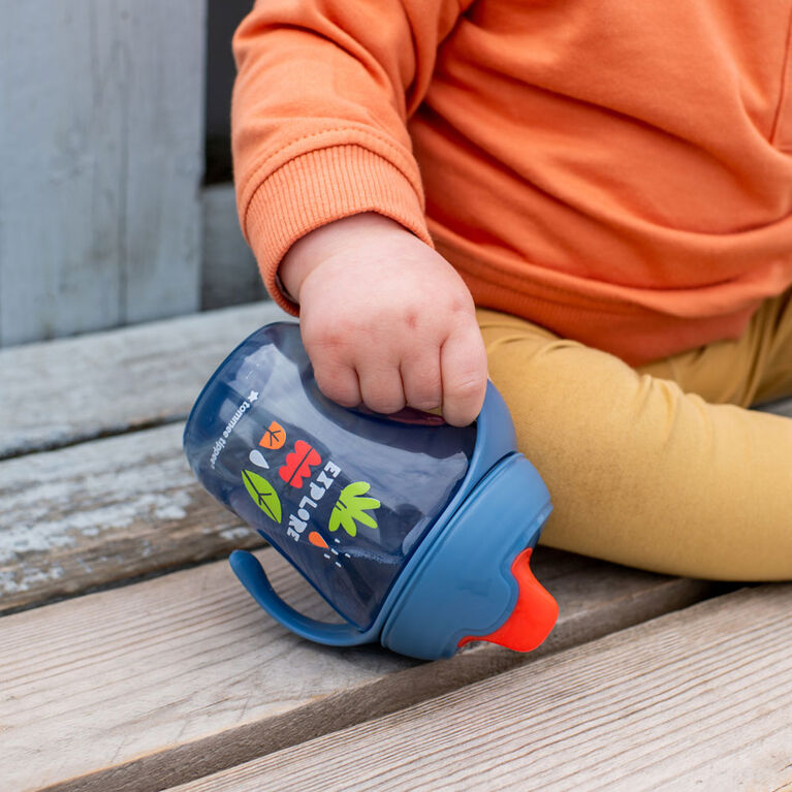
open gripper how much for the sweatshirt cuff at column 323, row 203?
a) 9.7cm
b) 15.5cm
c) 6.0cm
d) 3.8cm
c
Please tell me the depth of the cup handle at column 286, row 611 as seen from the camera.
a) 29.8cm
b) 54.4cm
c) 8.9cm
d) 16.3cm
b
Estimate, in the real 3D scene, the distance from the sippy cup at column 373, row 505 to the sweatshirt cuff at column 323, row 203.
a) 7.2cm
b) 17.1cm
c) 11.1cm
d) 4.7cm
c
